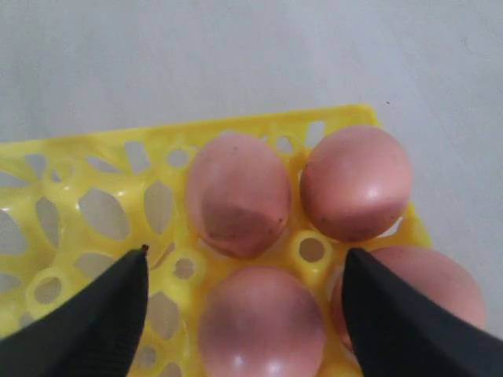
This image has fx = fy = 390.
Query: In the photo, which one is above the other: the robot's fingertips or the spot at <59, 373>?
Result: In the photo, the robot's fingertips are above the spot at <59, 373>.
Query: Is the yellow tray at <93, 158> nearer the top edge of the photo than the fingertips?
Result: Yes.
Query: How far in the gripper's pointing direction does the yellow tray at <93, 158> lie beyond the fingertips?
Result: That'd be 74 mm.
